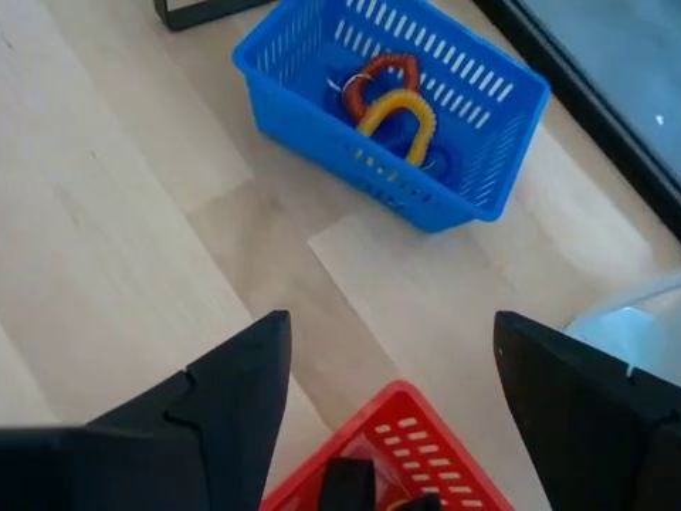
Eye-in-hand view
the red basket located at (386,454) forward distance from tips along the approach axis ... 0.080 m.
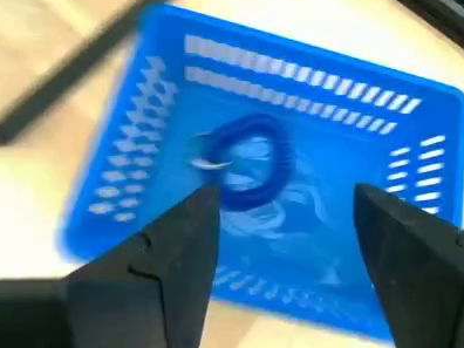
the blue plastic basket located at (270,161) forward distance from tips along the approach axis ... 0.098 m.
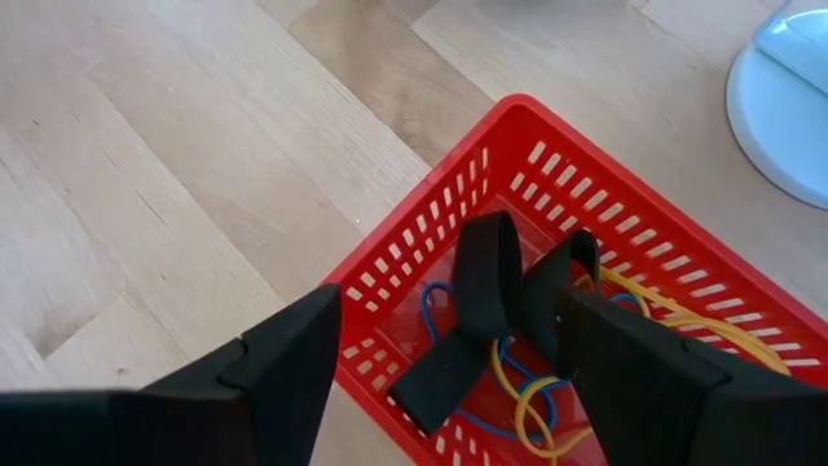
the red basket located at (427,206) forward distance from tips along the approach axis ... 0.045 m.
